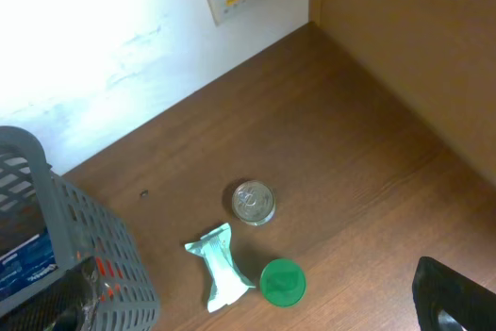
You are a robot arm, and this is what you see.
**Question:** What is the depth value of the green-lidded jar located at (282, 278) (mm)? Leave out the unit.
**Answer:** 435

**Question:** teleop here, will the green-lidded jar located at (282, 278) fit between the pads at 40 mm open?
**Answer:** nope

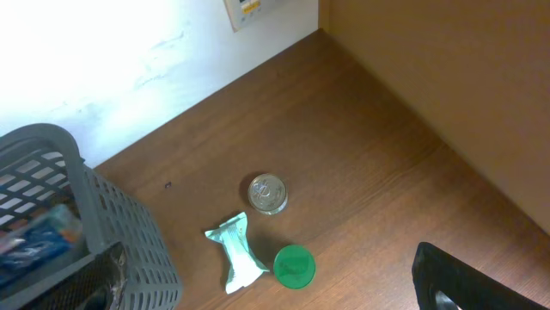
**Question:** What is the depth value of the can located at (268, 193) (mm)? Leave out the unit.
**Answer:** 538

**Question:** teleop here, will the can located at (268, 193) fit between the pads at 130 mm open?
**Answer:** yep

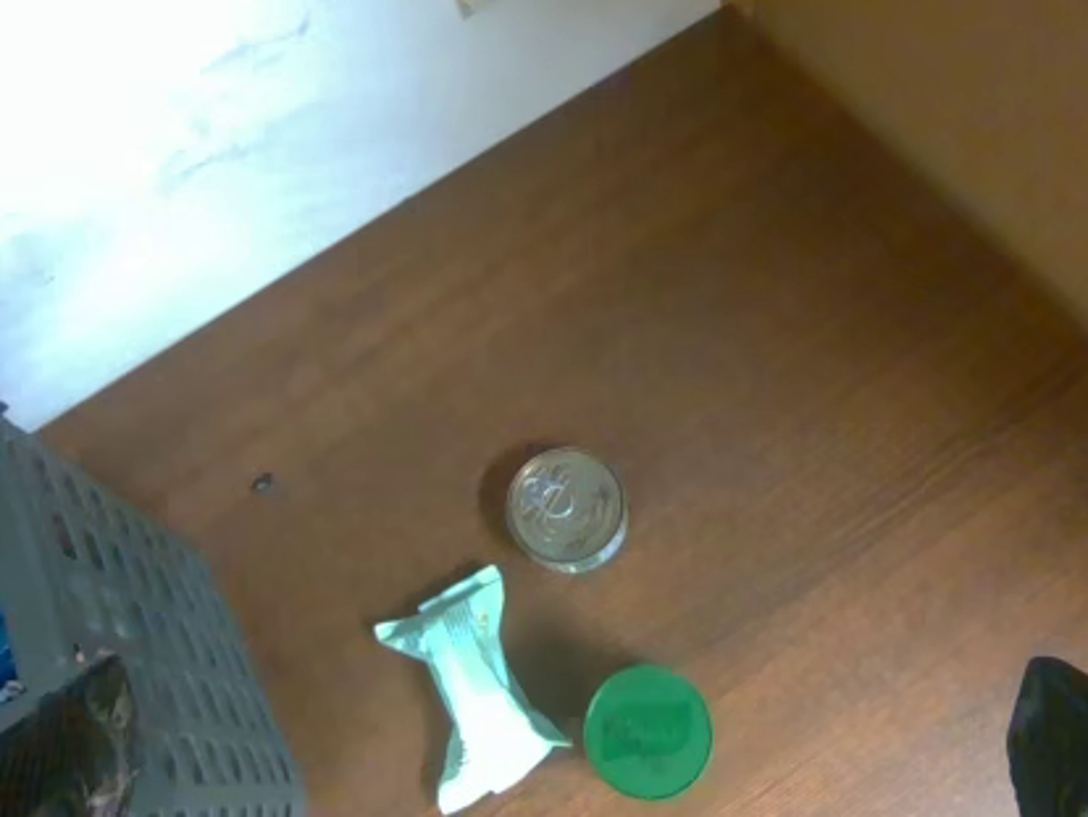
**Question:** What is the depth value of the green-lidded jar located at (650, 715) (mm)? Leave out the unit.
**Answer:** 436

